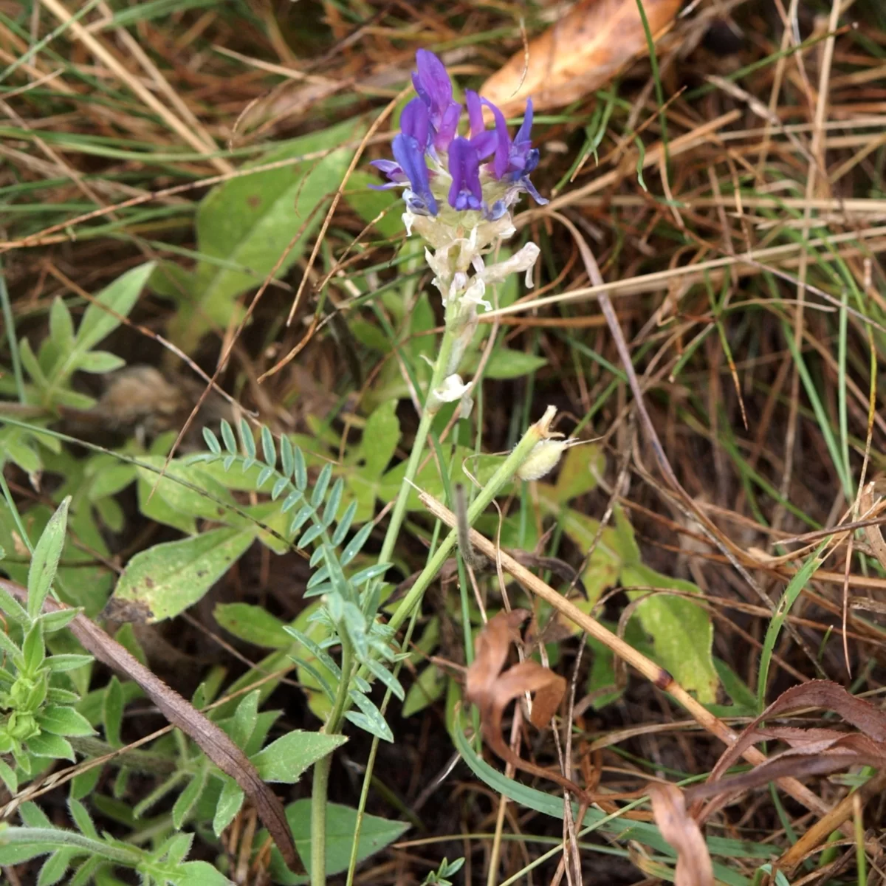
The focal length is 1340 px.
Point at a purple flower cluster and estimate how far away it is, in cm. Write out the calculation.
Pixel: (456, 154)
Edge pixels: (407, 105), (545, 202)
Span in pixels = sqrt((545 - 407)^2 + (202 - 105)^2) = 169 px
Physical span: about 2.8 cm
Depth = focal length * physical span / span in pixels = 1340 * 2.8 / 169 = 22.2 cm
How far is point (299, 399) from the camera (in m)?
0.317
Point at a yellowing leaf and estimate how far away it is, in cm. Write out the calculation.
Pixel: (177, 573)
Edge pixels: (115, 608), (252, 531)
Span in pixels = sqrt((252 - 115)^2 + (608 - 531)^2) = 157 px
Physical span: about 3.1 cm
Depth = focal length * physical span / span in pixels = 1340 * 3.1 / 157 = 26.5 cm
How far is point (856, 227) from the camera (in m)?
0.308
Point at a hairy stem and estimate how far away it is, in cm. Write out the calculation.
Pixel: (416, 450)
Edge pixels: (384, 562), (451, 329)
Span in pixels = sqrt((451 - 384)^2 + (562 - 329)^2) = 242 px
Physical span: about 4.1 cm
Depth = focal length * physical span / span in pixels = 1340 * 4.1 / 242 = 22.7 cm
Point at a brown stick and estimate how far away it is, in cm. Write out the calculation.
Pixel: (624, 652)
Edge pixels: (421, 492), (825, 811)
Span in pixels = sqrt((825 - 421)^2 + (811 - 492)^2) = 515 px
Physical span: about 9.4 cm
Depth = focal length * physical span / span in pixels = 1340 * 9.4 / 515 = 24.5 cm
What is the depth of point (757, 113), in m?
0.323
